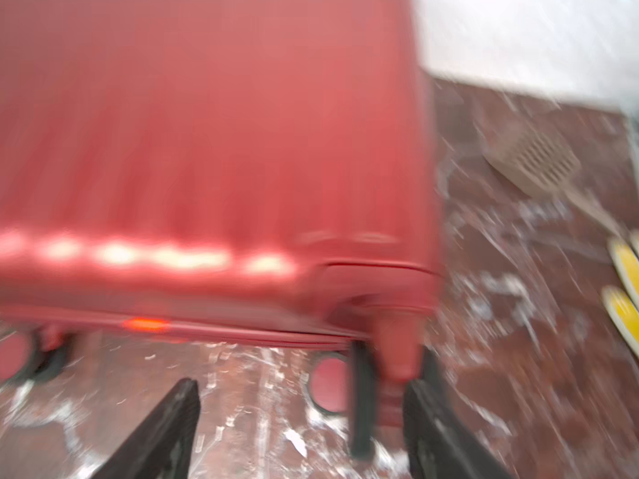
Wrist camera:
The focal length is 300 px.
Query: how far ahead along the gripper direction is the wheel located at x=363, y=374
Reply in plain English.
Result: 4.5 cm.
Query: side-to-side offset of the wheel located at x=363, y=374 from fingertips
Reply in plain English.
Result: Approximately 3.3 cm right.
